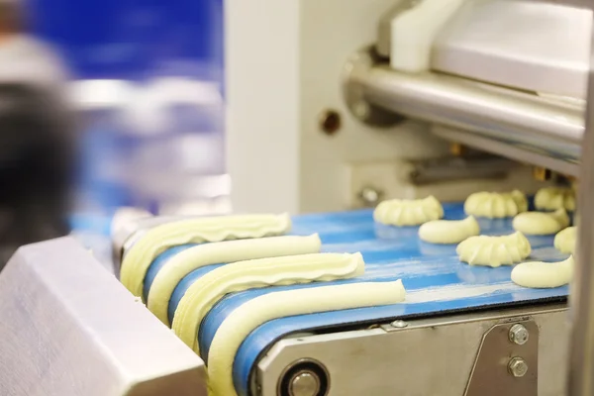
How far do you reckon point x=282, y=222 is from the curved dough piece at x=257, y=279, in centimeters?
12.7 centimeters

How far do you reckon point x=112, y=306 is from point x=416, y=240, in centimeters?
26.9 centimeters

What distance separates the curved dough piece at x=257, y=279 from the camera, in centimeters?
90.5 centimeters

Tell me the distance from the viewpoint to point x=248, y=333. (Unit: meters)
0.854 meters

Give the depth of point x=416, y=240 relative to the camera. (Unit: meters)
1.035 meters

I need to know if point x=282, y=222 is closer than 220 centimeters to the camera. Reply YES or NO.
YES

